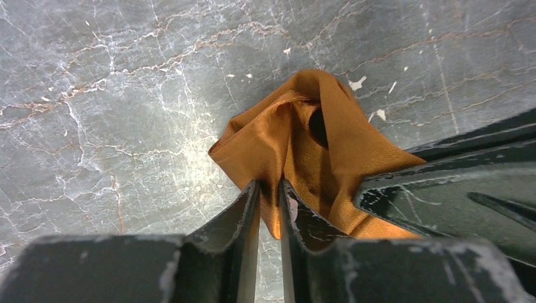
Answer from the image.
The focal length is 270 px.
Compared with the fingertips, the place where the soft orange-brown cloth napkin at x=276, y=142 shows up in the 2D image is higher.
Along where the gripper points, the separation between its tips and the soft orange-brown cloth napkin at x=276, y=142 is 0.7 cm.
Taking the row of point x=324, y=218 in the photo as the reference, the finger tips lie above it.
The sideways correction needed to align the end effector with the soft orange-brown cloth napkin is 0.4 cm right.
